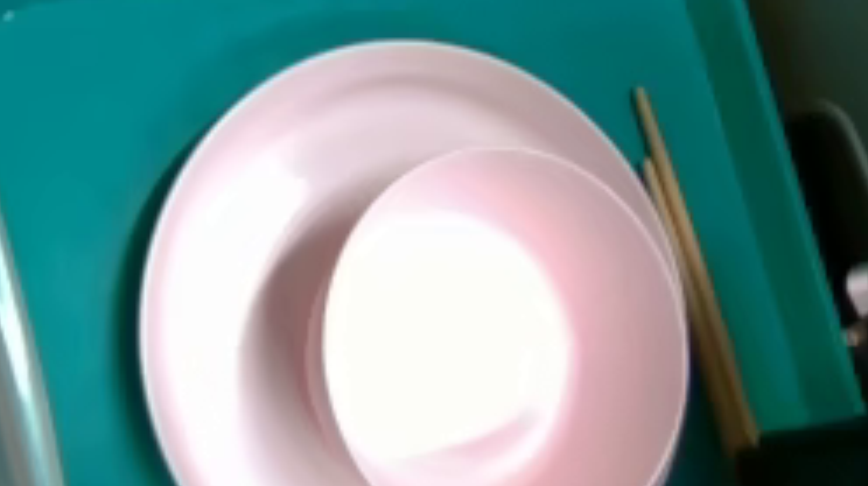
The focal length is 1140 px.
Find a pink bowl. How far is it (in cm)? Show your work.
Location: (502, 319)
Edges: (323, 354), (687, 354)
Size in pixels = 687 − 323 = 364 px
Real size ≈ 11.5 cm
Distance from the camera = focal length × real size / size in pixels = 1140 × 11.5 / 364 = 36.0 cm
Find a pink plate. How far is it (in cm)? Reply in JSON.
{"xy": [386, 106], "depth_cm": 36.2}
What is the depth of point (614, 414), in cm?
36.7
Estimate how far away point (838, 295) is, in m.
0.439
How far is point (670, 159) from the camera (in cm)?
42.1
